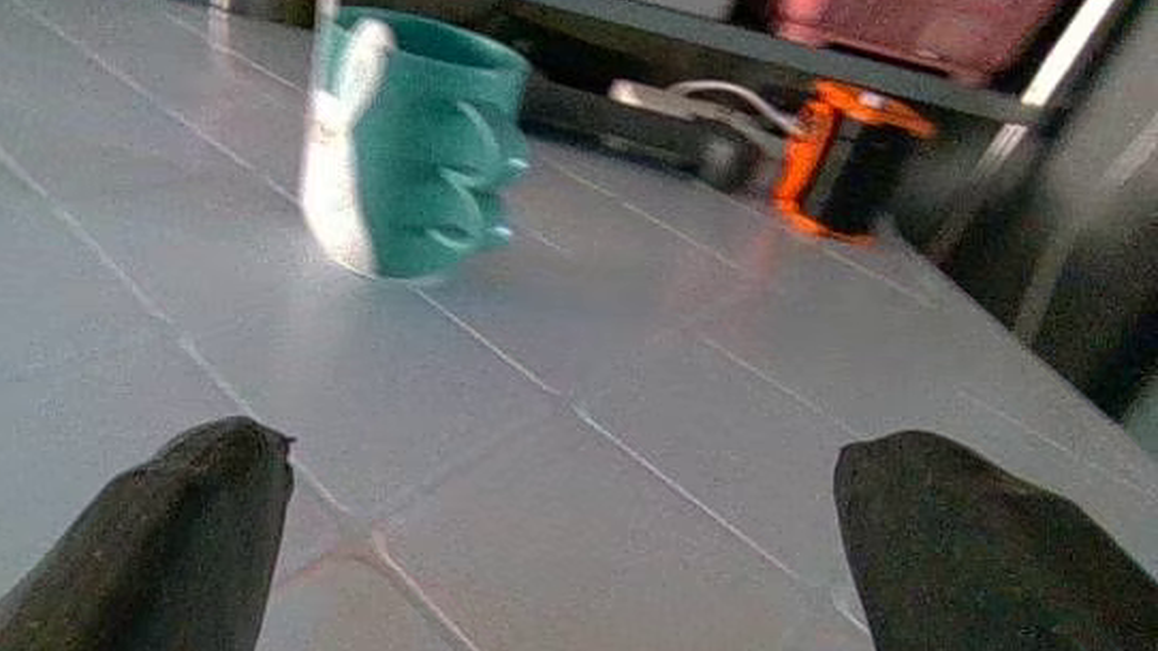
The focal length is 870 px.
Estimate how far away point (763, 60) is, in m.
0.761
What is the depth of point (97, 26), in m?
0.597
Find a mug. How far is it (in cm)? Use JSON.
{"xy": [404, 141], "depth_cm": 32.4}
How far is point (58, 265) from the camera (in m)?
0.317
